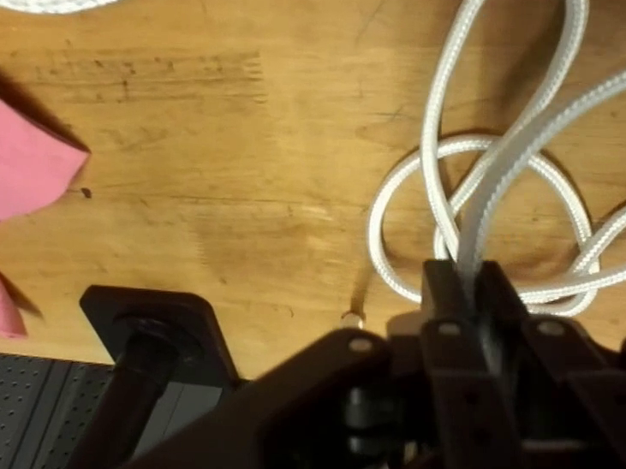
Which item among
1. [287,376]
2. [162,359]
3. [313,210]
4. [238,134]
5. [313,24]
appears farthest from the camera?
[162,359]

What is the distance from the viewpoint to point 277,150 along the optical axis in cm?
25.7

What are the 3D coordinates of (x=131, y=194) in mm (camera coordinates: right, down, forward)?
(-84, -19, 298)

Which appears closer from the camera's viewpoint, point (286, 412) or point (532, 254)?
point (286, 412)

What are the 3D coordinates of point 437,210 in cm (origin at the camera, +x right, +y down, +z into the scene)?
(4.7, -0.9, 23.6)

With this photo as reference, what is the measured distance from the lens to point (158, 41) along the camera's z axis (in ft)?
0.77

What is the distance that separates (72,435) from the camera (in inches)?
40.68

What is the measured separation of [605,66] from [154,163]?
0.18m

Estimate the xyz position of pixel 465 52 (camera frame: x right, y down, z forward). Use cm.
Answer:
(5.2, -6.2, 20.8)

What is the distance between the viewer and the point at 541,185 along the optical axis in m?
0.24

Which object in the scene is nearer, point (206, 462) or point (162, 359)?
point (206, 462)

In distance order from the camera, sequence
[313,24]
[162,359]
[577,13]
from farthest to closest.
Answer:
[162,359] > [313,24] > [577,13]

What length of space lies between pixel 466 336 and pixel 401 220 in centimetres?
14.8

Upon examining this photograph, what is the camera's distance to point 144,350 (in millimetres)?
356

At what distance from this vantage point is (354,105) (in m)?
0.23

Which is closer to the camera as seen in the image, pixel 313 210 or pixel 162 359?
pixel 313 210

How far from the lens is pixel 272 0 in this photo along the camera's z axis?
0.21m

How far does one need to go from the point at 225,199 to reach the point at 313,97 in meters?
0.07

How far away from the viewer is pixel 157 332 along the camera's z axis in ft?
1.17

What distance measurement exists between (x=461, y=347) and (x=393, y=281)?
0.17 meters

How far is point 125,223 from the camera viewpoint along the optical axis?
1.030ft

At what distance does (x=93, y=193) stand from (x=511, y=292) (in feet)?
0.72

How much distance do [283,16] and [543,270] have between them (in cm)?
15.4
